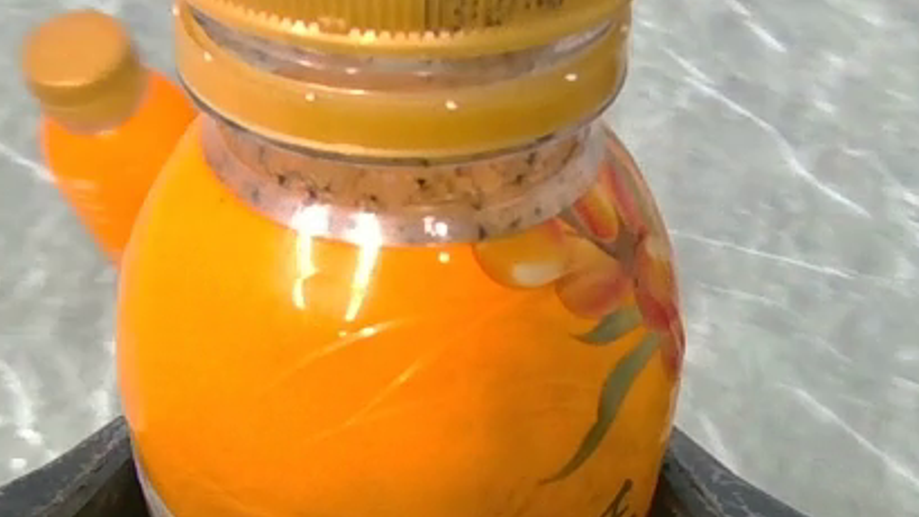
With one ping from a sonar on the camera, would it pick up the echo off the bottle at x=403, y=336 after the one off the cap at x=79, y=50?
no

Suppose the frame gets spun around a half turn. Would the bottle at x=403, y=336 then be to the left or right of the cap at x=79, y=50?
left

Placing cropped thumbnails of the bottle at x=403, y=336 and the cap at x=79, y=50 side by side in their original left-to-right order, which would be at the right end, the bottle at x=403, y=336 or the cap at x=79, y=50?
the bottle

If the photo is trimmed a little at a time from the top, which of the bottle at x=403, y=336 or the cap at x=79, y=50 gets cut off first?
the cap

